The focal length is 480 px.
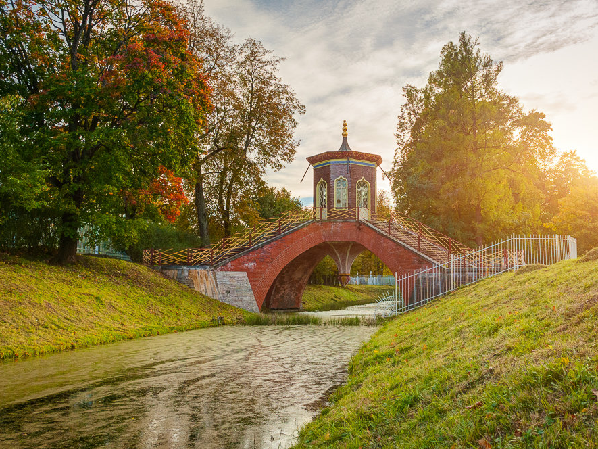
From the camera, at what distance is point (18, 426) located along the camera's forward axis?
607cm

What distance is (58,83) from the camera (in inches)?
661

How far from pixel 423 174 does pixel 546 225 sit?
328 inches

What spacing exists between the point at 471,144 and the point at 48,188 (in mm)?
23038

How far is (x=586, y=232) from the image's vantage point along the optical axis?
28085 mm

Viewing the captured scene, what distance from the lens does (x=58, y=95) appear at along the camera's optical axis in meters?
16.7

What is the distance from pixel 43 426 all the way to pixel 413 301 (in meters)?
17.1

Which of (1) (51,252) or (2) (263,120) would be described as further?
(2) (263,120)

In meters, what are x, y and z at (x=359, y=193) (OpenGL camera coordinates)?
(3.77, 1.97, -29.77)

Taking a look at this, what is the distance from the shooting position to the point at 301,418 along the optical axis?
654 cm

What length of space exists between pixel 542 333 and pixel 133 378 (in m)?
7.26

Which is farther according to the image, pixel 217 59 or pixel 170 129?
pixel 217 59

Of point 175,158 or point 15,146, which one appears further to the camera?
point 175,158

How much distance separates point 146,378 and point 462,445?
7.05 meters

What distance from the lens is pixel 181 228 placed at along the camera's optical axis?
38.6 meters

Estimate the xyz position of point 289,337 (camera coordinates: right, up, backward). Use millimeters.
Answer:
(-317, -3803, -16004)

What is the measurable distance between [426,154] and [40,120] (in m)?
21.9

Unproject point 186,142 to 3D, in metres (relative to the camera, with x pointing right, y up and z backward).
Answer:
(-4.81, 3.52, -20.49)

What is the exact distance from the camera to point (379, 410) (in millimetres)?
5315

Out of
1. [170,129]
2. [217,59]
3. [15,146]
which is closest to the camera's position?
[15,146]

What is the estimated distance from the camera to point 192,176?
2329 centimetres

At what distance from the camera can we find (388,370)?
7443mm

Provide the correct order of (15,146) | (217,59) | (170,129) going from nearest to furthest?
(15,146) < (170,129) < (217,59)
